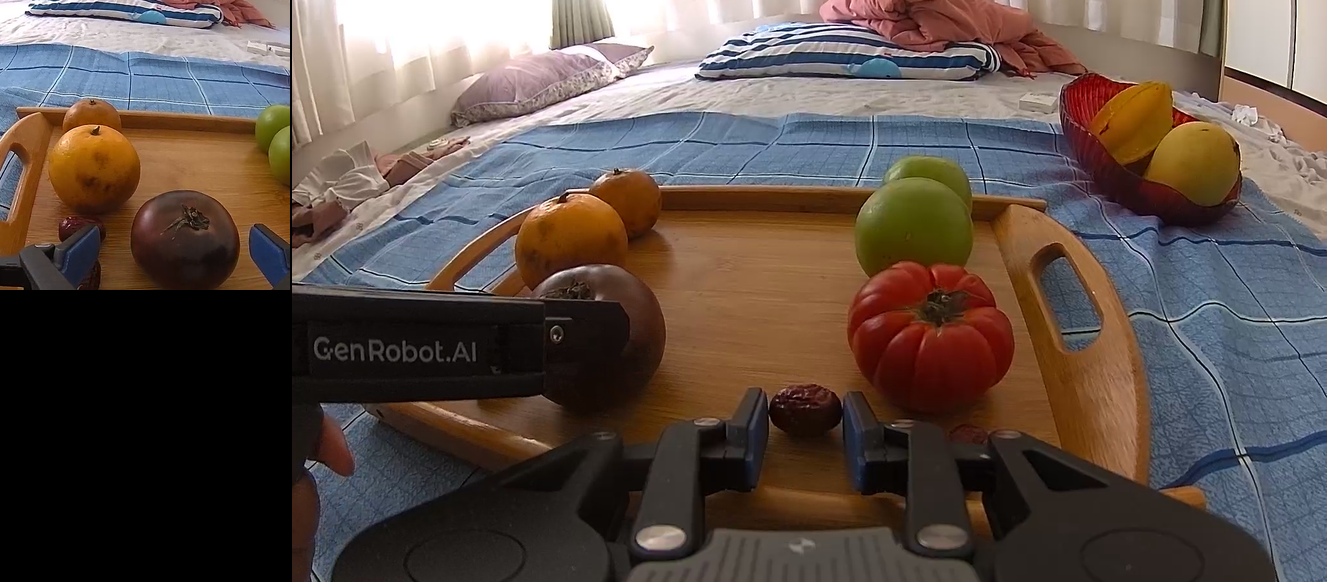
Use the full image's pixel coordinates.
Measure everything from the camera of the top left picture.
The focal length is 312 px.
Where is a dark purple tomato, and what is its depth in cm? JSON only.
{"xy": [185, 243], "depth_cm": 16.1}
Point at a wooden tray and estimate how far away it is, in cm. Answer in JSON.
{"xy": [207, 161], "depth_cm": 31.0}
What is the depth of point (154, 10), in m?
0.99
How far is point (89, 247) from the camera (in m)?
0.13
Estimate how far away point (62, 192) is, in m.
0.20
